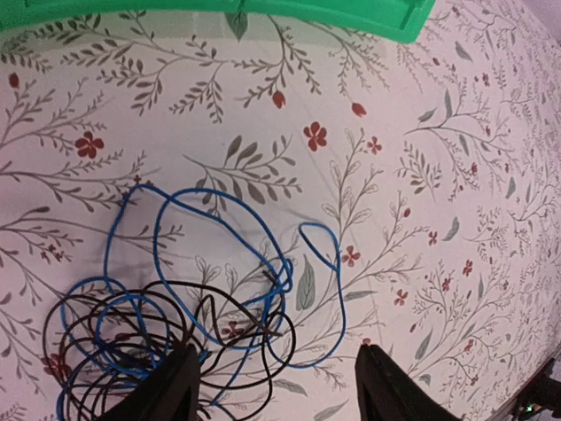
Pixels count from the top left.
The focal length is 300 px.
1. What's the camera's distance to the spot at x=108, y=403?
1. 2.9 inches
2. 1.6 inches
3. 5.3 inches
3. 5.3 inches
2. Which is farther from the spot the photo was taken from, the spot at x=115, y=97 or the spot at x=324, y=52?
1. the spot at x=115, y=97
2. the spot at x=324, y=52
2. the spot at x=324, y=52
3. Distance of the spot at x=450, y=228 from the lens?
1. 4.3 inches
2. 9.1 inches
2. 9.1 inches
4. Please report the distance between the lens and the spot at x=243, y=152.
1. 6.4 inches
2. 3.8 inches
1. 6.4 inches
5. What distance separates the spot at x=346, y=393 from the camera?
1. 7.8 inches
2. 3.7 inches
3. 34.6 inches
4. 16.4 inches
1. 7.8 inches
